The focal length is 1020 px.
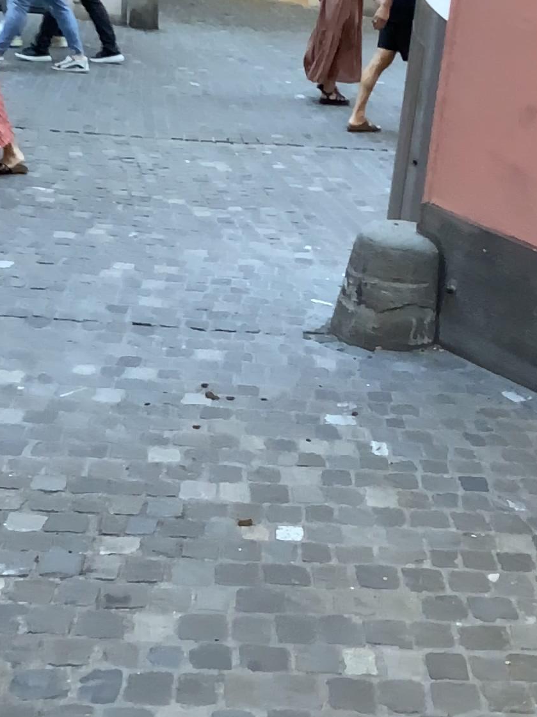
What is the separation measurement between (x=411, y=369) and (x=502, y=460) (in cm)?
70

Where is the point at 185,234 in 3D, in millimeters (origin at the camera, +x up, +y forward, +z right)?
(580, 4805, -387)

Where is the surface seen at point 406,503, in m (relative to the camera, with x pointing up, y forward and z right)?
(-0.38, 2.63, 0.36)

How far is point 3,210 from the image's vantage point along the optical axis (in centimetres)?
492

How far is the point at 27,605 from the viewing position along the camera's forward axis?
2104mm

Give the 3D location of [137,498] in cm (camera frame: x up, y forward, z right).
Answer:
(-35, 255, -33)

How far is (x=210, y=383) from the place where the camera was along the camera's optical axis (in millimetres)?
3297

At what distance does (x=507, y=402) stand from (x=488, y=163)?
2.67ft

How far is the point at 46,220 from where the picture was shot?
4.83m

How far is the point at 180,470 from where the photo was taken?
107 inches

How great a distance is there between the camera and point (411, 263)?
12.1 ft

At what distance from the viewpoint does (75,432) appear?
2.89 m

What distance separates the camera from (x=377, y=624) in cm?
213

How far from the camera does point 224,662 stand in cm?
198
